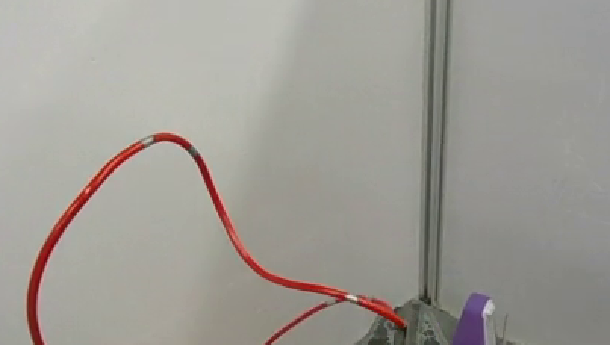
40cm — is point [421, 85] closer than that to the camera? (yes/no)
No
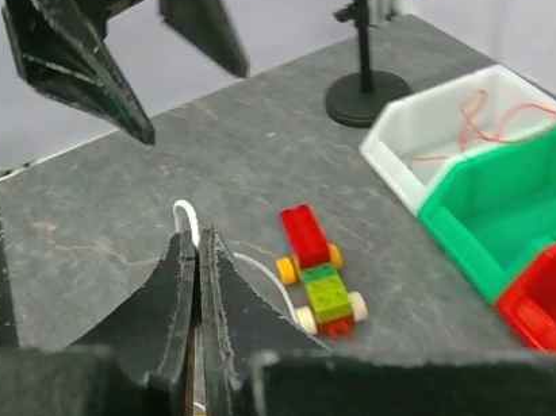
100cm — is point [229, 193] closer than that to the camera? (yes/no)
Yes
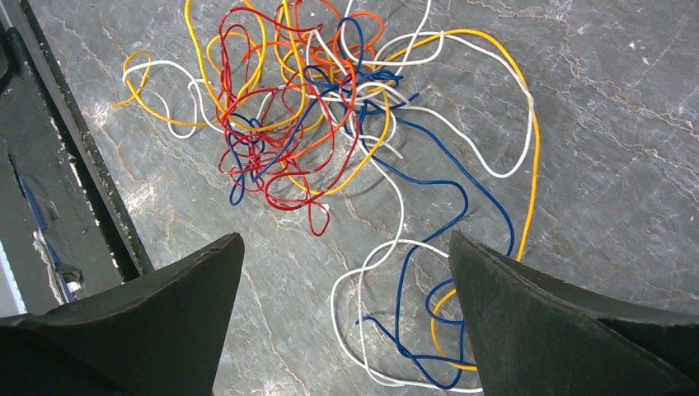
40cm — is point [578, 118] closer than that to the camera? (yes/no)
Yes
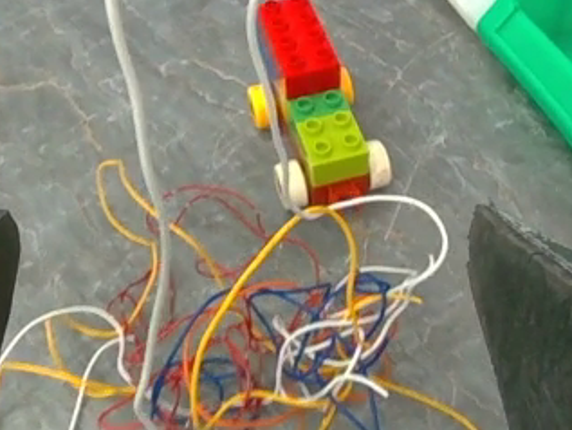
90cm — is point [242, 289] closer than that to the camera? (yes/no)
Yes
